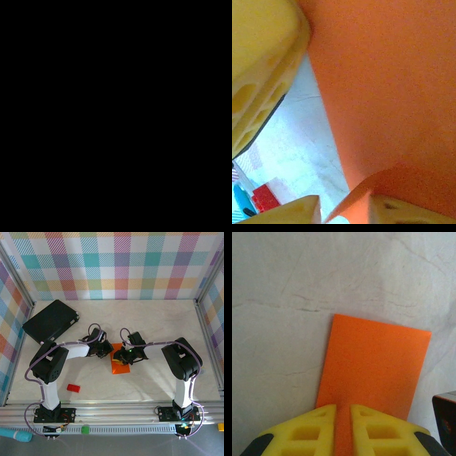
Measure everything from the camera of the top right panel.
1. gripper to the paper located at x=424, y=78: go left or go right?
Right.
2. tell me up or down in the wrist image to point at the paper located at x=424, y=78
Up, as the camera sees it.
